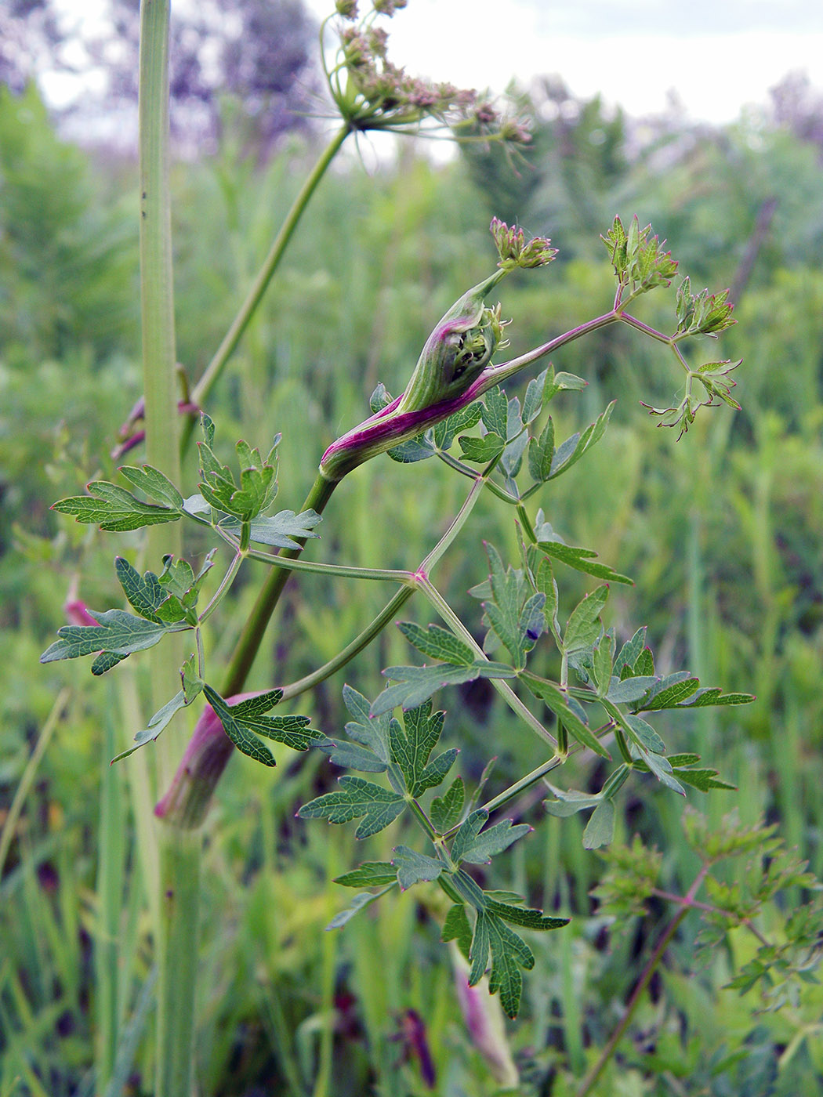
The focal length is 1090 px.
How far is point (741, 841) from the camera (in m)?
0.37
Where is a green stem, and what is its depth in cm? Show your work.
Pixel: (266, 271)
Edge pixels: (186, 440), (347, 124)
Size in pixels = √((347 − 186)² + (440 − 124)²) = 355 px
Physical size ≈ 11.9 cm
Distance from the camera = focal length × physical size / size in pixels = 1090 × 11.9 / 355 = 36.5 cm
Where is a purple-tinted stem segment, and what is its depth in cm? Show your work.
Pixel: (199, 770)
Edge pixels: (173, 825), (236, 693)
Size in pixels = √((236 − 173)² + (825 − 693)²) = 146 px
Physical size ≈ 4.4 cm
Distance from the camera = focal length × physical size / size in pixels = 1090 × 4.4 / 146 = 32.8 cm
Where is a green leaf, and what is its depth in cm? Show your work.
Pixel: (106, 636)
Edge pixels: (41, 655), (179, 627)
Size in pixels = √((179 − 41)² + (655 − 627)²) = 141 px
Physical size ≈ 3.5 cm
Distance from the camera = focal length × physical size / size in pixels = 1090 × 3.5 / 141 = 27.1 cm
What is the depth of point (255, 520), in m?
0.28
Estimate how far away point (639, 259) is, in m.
0.27
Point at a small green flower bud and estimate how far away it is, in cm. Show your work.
Pixel: (455, 349)
Edge pixels: (414, 410), (506, 272)
Size in pixels = √((506 − 414)² + (410 − 272)²) = 166 px
Physical size ≈ 3.9 cm
Distance from the camera = focal length × physical size / size in pixels = 1090 × 3.9 / 166 = 25.6 cm
